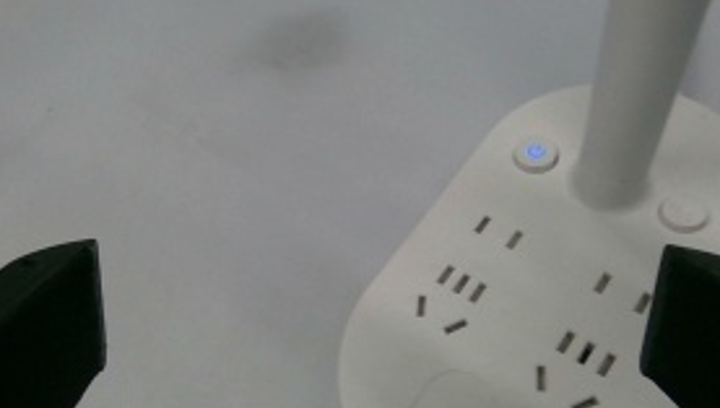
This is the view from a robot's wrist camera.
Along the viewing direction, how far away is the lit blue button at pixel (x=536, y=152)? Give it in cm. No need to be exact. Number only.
22
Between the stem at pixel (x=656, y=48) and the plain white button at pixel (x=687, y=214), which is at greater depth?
plain white button
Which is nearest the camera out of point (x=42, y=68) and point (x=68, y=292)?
point (x=68, y=292)
